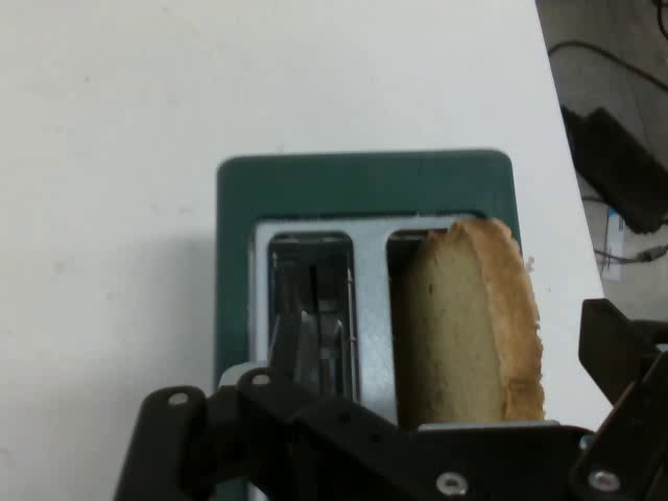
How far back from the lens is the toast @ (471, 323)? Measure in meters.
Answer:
Roughly 0.221 m.
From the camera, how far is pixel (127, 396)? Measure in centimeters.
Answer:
Approximately 41.2 cm.
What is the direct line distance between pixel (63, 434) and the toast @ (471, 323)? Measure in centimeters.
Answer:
The distance is about 30.0 cm.
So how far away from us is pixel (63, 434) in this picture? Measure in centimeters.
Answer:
About 40.4 cm from the camera.
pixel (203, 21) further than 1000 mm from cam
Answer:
No
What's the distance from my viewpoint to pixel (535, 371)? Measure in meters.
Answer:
Its depth is about 0.198 m.
